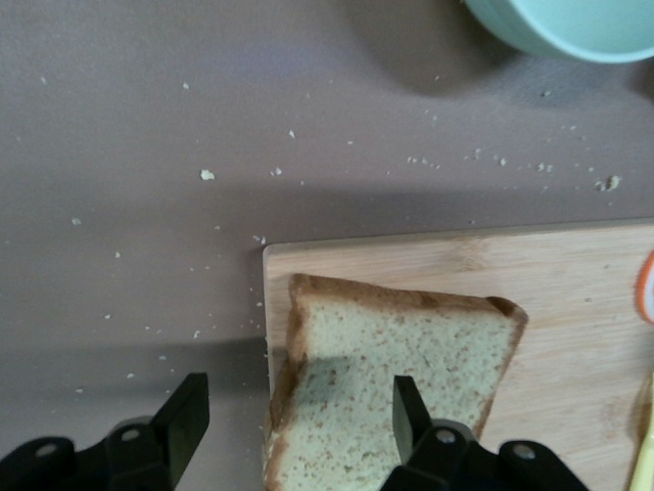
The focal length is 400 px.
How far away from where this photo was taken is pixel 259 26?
0.158m

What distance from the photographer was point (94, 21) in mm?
145

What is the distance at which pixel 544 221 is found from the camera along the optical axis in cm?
21.5

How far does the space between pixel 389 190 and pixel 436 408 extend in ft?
0.356

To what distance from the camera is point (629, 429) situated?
0.258 m

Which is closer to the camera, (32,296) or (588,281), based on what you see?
(32,296)

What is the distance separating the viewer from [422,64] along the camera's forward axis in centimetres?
17.6

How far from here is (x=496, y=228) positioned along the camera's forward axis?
0.675 ft

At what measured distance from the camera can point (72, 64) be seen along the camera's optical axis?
14.7cm

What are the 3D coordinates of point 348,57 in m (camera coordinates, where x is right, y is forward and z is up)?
(0.008, 0.169, 0.081)

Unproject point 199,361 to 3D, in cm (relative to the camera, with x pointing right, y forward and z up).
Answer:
(-6.3, 19.2, -5.6)

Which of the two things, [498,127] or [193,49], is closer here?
[193,49]

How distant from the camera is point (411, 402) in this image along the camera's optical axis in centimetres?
12.9

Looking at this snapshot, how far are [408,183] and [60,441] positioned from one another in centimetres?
16.2

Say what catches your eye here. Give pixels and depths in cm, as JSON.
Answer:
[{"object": "wooden cutting board", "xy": [532, 266], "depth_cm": 20.4}]

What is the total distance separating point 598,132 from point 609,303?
9.5 cm

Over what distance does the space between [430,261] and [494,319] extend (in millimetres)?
40

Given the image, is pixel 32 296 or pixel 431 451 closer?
pixel 431 451
